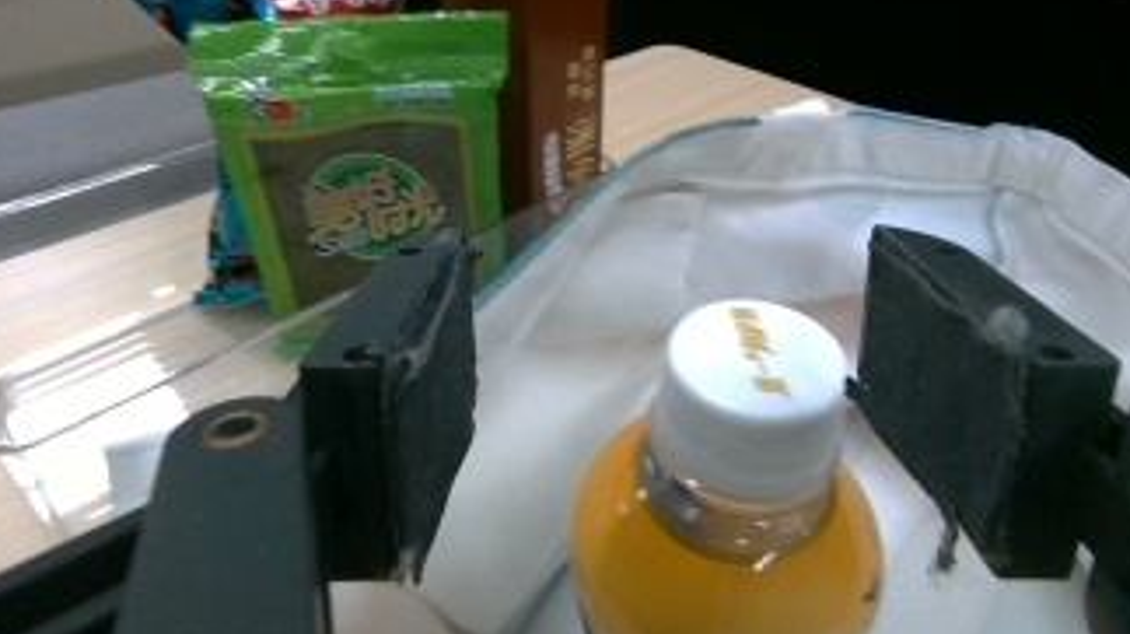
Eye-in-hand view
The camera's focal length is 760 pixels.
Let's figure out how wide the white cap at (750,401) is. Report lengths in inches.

Looks like 1.1 in.

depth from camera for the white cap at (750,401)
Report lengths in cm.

11.6 cm or so.

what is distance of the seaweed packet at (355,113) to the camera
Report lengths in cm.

28.7 cm or so.

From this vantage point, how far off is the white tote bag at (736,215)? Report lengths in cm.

The depth is 28.0 cm.

